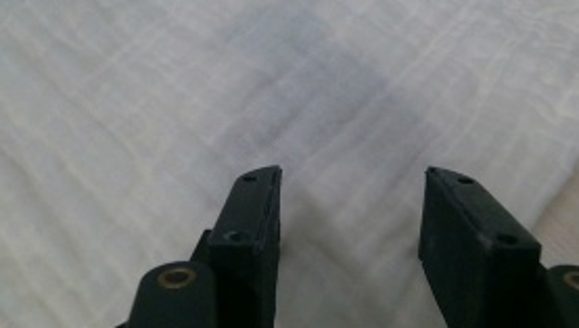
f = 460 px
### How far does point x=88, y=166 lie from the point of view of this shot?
Around 12.6 cm

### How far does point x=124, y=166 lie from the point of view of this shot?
Around 12.5 cm

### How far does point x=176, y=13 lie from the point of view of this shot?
Around 14.8 cm

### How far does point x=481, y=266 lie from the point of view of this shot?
Around 6.7 cm

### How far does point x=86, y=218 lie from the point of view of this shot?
Around 11.9 cm

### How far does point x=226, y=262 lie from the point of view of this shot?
Around 6.9 cm

